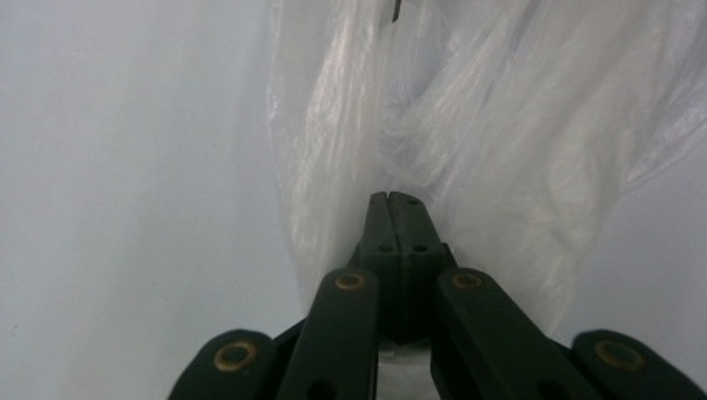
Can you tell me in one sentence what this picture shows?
A dark gripper with closed jaws is positioned over crumpled, see-through plastic that looks like a bag, lying on a pale surface.
Going by depth from the camera, is pixel <422, 335> the nearer one relative to pixel <432, 159>? Yes or no?
Yes.
distance from camera to pixel <532, 97>?
10.3 centimetres.
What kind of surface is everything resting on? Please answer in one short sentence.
It is a plain, smooth, pale whitish surface.
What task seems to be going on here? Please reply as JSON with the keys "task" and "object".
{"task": "apparently handling or picking up with a gripper", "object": "crumpled clear plastic, likely a bag"}
The bag located at <466, 125> is how far from the camera?
10.7 centimetres.
